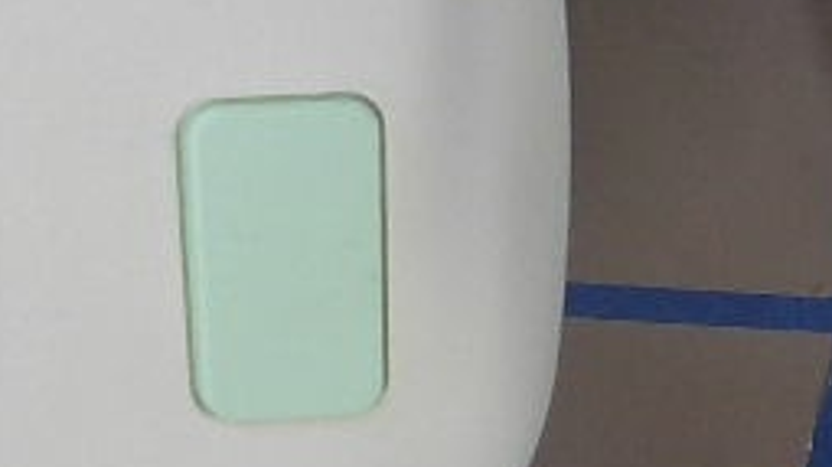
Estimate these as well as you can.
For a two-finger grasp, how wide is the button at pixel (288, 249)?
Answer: That'd be about 1.0 in.
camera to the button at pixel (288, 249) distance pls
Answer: It's 7.5 in away.
